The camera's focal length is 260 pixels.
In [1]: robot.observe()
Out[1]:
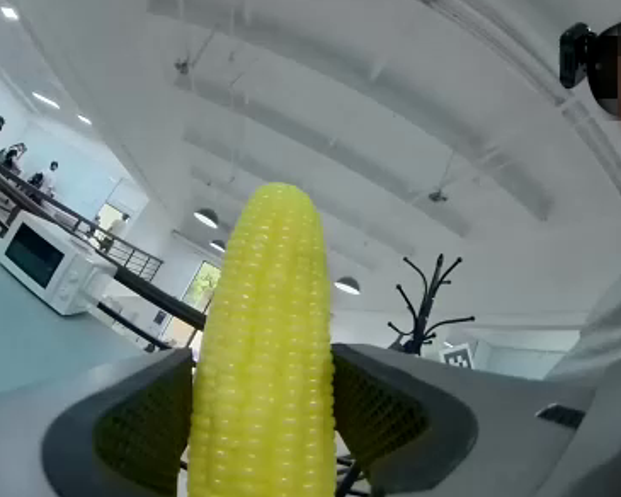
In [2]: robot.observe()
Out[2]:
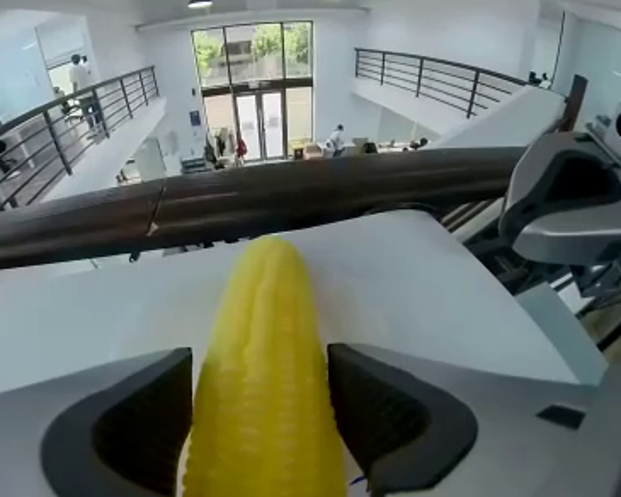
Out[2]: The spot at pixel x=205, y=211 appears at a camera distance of 0.3 metres.
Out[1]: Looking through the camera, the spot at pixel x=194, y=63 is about 2.1 metres away.
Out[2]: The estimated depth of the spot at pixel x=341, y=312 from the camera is 0.2 metres.
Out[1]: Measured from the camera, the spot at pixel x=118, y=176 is 4.9 metres away.
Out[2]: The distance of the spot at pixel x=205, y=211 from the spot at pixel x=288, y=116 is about 7.6 metres.
